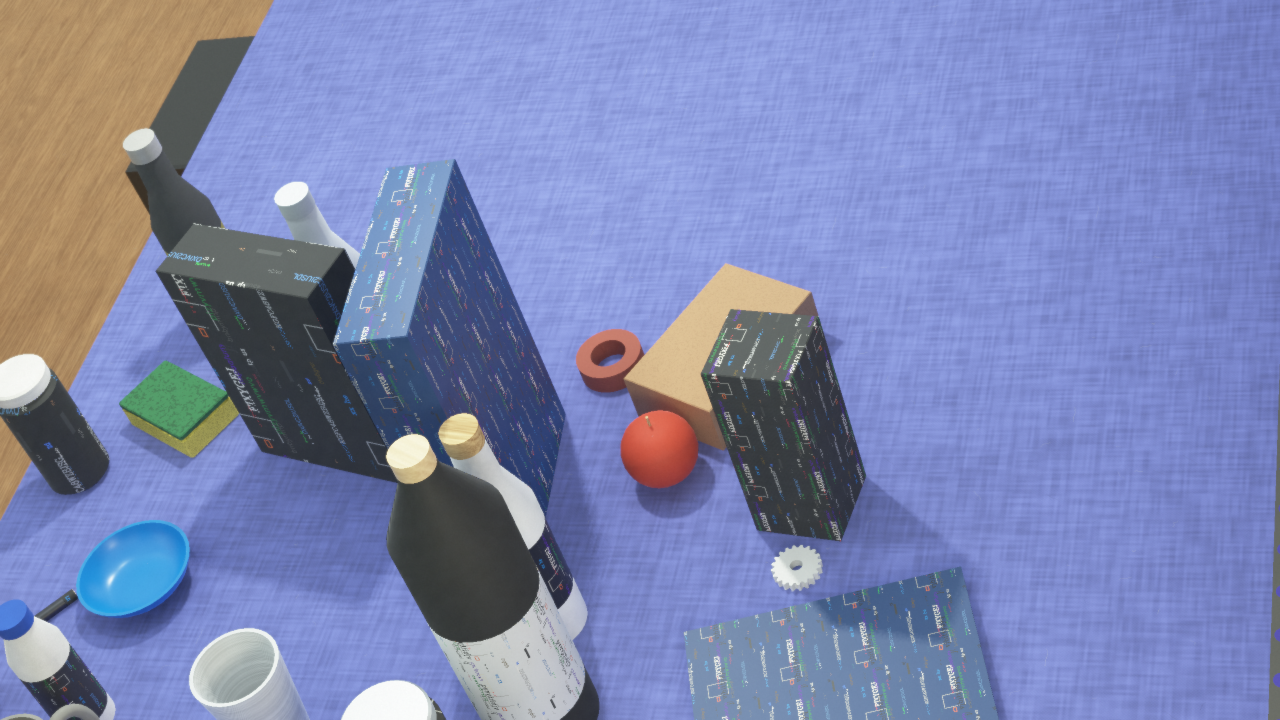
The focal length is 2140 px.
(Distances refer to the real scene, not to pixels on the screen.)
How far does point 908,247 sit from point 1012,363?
0.588 feet

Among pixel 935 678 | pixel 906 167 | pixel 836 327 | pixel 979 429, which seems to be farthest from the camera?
pixel 906 167

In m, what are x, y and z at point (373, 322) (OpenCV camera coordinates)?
(-0.193, -0.027, 1.553)

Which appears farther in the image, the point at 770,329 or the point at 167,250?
the point at 167,250

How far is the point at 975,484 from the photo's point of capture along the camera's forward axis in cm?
169.0

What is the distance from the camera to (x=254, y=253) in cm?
176.0

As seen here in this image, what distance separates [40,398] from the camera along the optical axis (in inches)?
74.36

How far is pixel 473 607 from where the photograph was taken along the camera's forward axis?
4.866 ft

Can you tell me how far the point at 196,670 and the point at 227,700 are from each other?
4.6 centimetres

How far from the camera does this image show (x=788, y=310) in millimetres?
1811

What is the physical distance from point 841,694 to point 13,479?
6.795 feet

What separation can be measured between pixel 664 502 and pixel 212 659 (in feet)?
1.263

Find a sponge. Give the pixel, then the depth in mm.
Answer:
[179, 408], 1964 mm

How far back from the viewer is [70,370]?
345.9cm

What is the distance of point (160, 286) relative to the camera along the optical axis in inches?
84.68

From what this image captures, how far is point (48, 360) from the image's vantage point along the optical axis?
3493mm

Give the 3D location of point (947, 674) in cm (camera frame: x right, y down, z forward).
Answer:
(22.3, 22.8, 155.4)

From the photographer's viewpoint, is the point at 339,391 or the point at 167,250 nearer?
the point at 339,391
